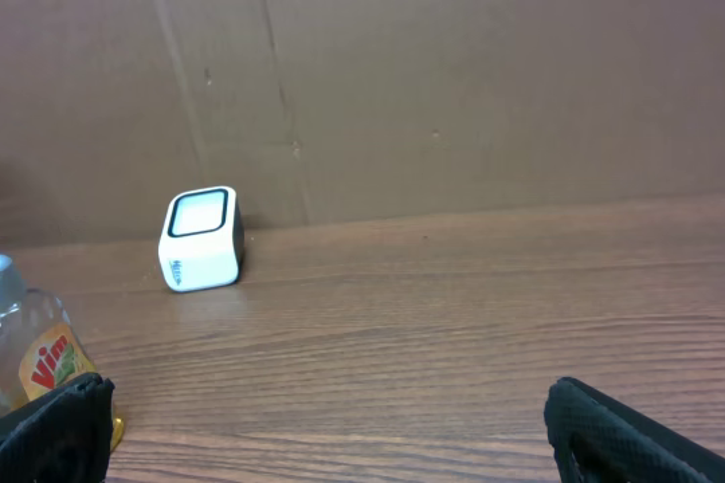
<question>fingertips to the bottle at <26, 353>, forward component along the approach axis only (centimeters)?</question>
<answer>14.1 cm.</answer>
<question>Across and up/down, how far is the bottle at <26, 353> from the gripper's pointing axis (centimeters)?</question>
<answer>Left 19.6 cm / down 10.5 cm.</answer>
